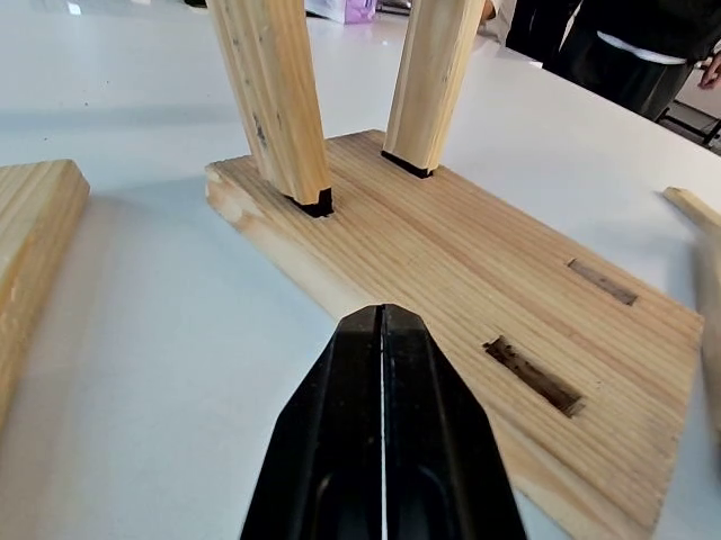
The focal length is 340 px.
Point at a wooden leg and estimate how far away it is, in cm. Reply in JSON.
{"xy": [442, 27], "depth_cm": 16.8}
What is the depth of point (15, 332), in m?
0.114
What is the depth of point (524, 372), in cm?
12.5
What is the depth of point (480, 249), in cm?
17.5
